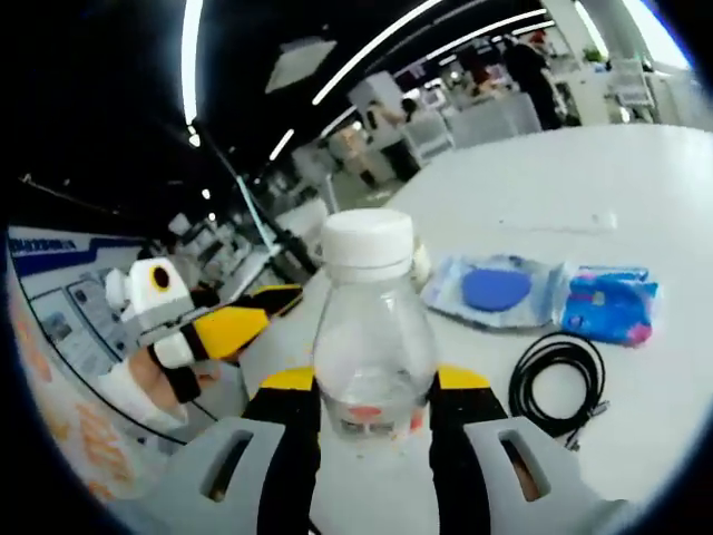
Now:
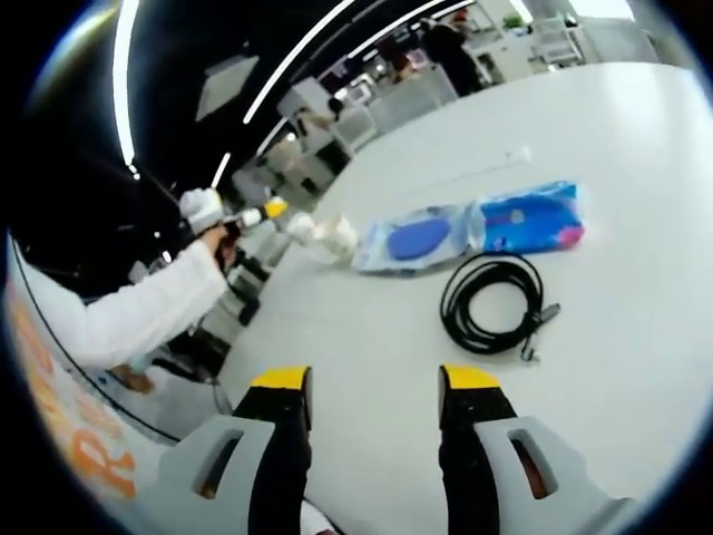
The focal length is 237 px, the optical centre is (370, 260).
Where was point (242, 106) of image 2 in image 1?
[313, 87]
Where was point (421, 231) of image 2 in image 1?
[500, 281]
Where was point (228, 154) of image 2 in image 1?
[292, 131]
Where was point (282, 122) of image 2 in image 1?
[351, 109]
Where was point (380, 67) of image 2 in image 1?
[455, 74]
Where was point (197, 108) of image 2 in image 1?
[268, 81]
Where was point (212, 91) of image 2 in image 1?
[285, 67]
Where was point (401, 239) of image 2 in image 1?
[477, 283]
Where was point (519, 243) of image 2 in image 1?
[594, 327]
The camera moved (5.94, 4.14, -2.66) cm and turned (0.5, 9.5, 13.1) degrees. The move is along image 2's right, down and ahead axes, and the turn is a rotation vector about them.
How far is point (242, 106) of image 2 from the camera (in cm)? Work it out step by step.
Match in image 1: (313, 87)
Lens distortion: too large to triangulate
Estimated depth ≈ 303.5 cm
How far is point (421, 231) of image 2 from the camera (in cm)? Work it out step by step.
Match in image 1: (500, 281)
Lens distortion: too large to triangulate
Estimated depth ≈ 35.5 cm
